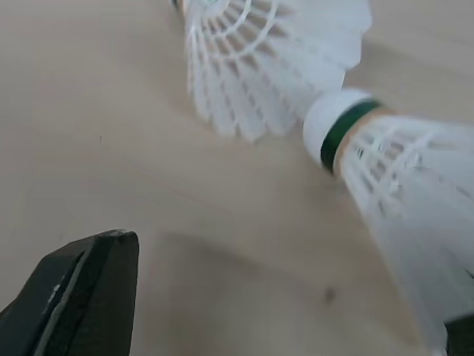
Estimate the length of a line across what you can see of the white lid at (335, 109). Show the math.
Physical span ≈ 2.1 cm
Opposite edges: (306, 147), (351, 89)
Span in pixels = √((351 - 306)² + (147 - 89)²) = 73 px
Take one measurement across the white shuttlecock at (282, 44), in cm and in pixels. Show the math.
Physical span ≈ 5.8 cm
Opposite edges: (186, 44), (360, 44)
Span in pixels = 360 - 186 = 174 px
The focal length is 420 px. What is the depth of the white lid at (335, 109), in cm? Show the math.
Distance = focal length · physical span / span in pixels = 420 · 2.1 / 73 = 12.1 cm
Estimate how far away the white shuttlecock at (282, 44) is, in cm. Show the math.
Distance = focal length · physical span / span in pixels = 420 · 5.8 / 174 = 14.0 cm
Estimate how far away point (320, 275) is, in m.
0.107
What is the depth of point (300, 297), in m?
0.104
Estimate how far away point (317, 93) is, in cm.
13.5
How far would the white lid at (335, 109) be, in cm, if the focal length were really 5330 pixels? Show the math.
Distance = focal length · physical span / span in pixels = 5330 · 2.1 / 73 = 153.3 cm
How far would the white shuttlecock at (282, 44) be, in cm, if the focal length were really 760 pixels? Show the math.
Distance = focal length · physical span / span in pixels = 760 · 5.8 / 174 = 25.3 cm
